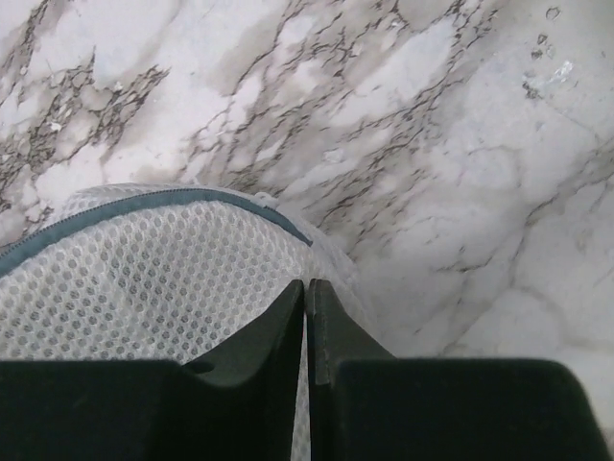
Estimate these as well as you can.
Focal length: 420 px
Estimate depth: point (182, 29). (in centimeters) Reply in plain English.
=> About 24.9 cm from the camera.
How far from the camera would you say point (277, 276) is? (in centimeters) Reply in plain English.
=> That's 15.0 cm.
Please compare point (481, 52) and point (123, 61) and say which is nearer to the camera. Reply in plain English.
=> Point (481, 52) is nearer the lens.
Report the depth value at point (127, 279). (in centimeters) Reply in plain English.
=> 14.2 cm or so.
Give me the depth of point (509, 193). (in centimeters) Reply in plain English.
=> Around 19.4 cm.
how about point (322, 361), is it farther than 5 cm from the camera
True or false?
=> True.
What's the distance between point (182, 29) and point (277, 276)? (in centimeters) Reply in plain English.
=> It comes to 17.8 cm.
